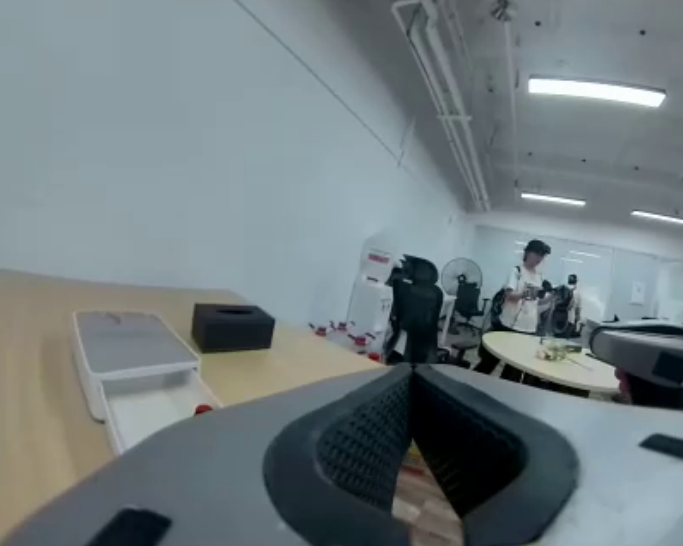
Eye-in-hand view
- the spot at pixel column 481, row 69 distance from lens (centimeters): 228.8
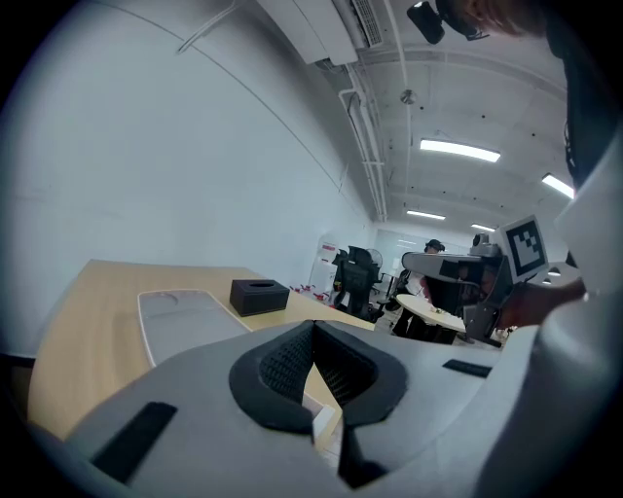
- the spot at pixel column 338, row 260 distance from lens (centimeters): 236.2
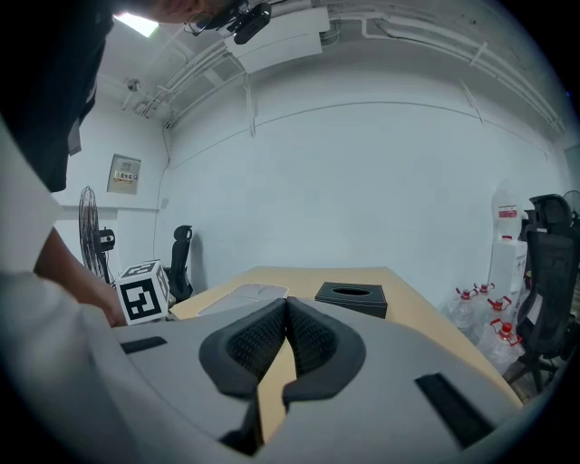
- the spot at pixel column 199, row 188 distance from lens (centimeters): 142.8
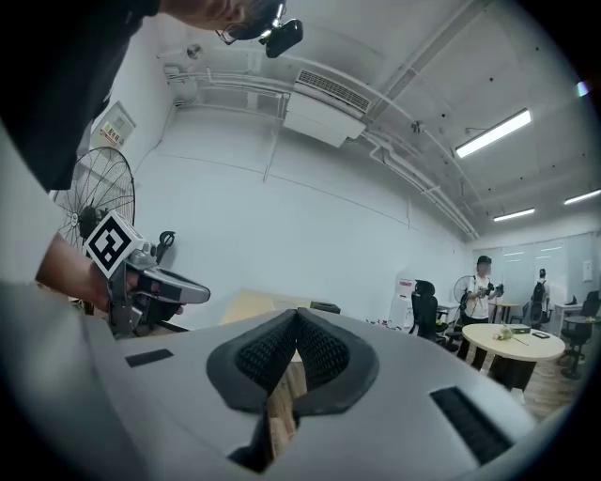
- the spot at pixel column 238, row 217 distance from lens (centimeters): 148.0
